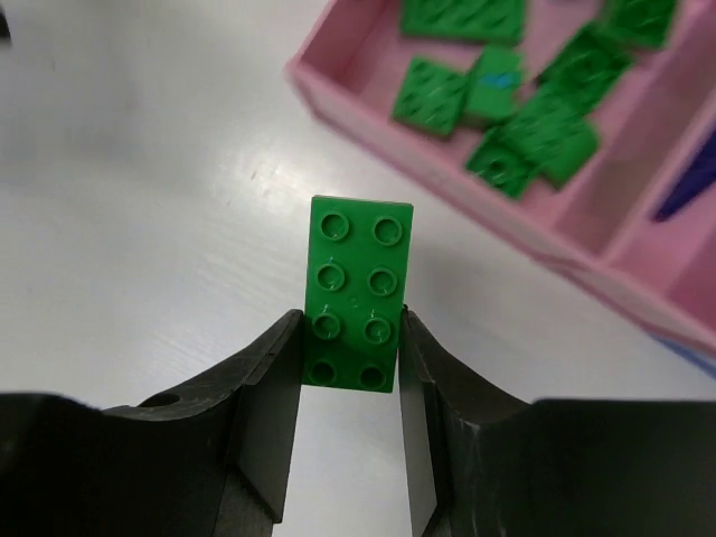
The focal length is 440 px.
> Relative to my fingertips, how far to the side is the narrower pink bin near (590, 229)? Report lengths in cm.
Right by 11.7 centimetres.
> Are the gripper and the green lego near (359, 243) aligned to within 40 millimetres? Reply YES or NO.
YES.
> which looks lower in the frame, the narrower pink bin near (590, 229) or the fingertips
The fingertips.
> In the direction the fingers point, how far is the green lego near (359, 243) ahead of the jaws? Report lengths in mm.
11 millimetres.
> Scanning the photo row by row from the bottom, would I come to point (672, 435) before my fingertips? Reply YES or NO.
YES.
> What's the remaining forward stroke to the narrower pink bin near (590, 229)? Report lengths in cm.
7.5 centimetres.
